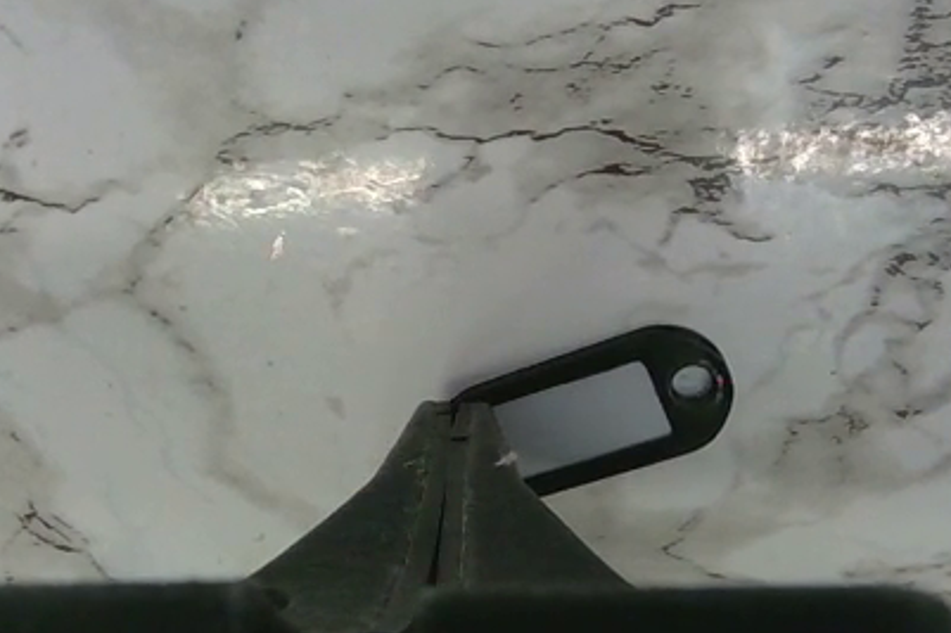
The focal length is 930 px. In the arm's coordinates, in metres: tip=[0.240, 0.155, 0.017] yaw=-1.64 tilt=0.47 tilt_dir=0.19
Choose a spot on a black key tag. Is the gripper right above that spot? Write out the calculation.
Black key tag: at (669, 368)
Spot straight below the gripper: (462, 408)
Error right in the picture ≈ 0.033 m
Error up in the picture ≈ 0.009 m
Picture right, in the arm's axes = (cos(yaw), sin(yaw)) = (cos(-1.64), sin(-1.64)) = (-0.069, -0.998)
Picture up, in the arm's axes = (-sin(yaw), cos(yaw)) = (0.998, -0.069)
Move = error right × picture right + error up × picture up = 0.033 × (-0.069, -0.998) + 0.009 × (0.998, -0.069) = (0.007, -0.034) m
Target = tip + move = (0.240, 0.155) + (0.007, -0.034) = (0.247, 0.121) m
Distance to move = √(0.007² + (-0.034)²) = 0.035 m
Lined up (within 0.02 m)? 0.035 ≥ 0.02, so no
